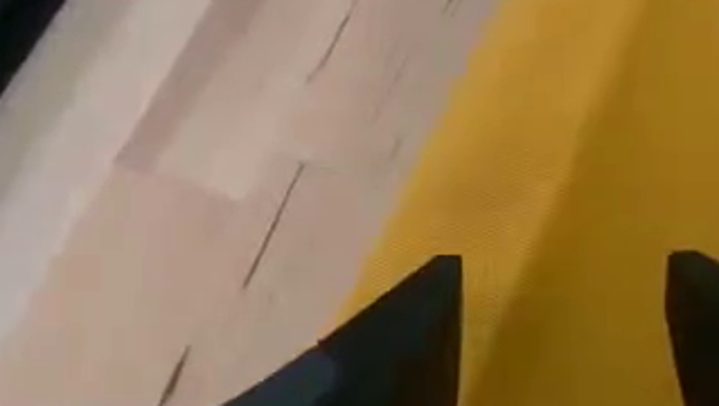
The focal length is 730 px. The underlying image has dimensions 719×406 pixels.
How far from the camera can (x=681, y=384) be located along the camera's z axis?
0.094 metres

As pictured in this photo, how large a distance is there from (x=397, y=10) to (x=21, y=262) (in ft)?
0.384

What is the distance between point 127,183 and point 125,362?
0.047 m

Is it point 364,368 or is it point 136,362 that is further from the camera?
point 136,362

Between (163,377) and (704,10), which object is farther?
(163,377)

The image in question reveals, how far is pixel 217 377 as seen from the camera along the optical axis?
0.173 meters

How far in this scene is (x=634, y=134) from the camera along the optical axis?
15.0 cm

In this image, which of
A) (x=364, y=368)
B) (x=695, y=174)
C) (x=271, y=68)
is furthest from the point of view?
(x=271, y=68)

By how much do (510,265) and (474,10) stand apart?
0.071 meters

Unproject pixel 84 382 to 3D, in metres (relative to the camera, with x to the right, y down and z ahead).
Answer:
(-0.062, 0.041, 0.186)

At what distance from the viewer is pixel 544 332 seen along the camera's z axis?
14.3 centimetres

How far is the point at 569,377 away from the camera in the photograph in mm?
139

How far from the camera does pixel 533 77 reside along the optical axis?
0.163m

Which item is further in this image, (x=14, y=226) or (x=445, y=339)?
(x=14, y=226)

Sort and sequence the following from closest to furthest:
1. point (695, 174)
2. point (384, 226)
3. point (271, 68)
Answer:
point (695, 174)
point (384, 226)
point (271, 68)

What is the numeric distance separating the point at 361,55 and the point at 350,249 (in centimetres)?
5.3

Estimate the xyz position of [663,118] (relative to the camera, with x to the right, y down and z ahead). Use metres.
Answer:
(0.066, -0.018, 0.150)

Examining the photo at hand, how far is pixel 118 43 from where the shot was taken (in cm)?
22.8

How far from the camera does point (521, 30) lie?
0.558 feet

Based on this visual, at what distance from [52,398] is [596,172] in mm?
136

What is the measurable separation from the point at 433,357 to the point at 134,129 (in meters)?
0.152

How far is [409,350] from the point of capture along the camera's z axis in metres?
0.074

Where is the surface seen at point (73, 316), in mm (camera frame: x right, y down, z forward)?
(-68, 27, 195)
